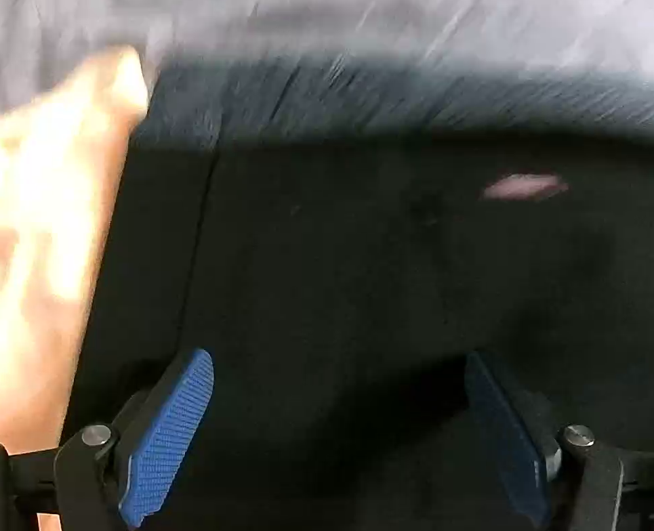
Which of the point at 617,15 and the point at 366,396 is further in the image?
the point at 617,15

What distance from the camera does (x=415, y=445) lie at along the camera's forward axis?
121 mm

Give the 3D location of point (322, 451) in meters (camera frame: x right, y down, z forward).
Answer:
(-0.002, 0.059, 0.124)

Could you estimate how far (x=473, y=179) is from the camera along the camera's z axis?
0.15 metres

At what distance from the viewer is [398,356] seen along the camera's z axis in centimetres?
13.2

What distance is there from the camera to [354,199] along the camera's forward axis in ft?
0.51

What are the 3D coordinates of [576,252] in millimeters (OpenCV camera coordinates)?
(93, -3, 137)

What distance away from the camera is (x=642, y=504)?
6.0 cm

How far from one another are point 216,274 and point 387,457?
88 mm

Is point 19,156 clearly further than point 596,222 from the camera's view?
Yes

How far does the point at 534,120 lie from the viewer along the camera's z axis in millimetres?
155

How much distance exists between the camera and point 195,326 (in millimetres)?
144

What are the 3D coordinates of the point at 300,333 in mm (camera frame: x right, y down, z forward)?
(-9, 23, 139)

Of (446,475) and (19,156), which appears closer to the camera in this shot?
(446,475)

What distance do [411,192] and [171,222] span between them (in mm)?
97

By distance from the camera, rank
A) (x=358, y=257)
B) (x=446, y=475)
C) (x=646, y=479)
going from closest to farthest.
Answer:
(x=646, y=479) → (x=446, y=475) → (x=358, y=257)

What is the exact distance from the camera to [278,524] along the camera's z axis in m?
0.12

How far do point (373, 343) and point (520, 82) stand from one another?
12.8 cm

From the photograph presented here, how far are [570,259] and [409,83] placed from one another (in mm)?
99

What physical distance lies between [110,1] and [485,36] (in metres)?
0.27

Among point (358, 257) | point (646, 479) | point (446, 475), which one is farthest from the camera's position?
point (358, 257)

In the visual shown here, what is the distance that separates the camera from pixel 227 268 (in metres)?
0.15

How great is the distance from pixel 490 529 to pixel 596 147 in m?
0.16
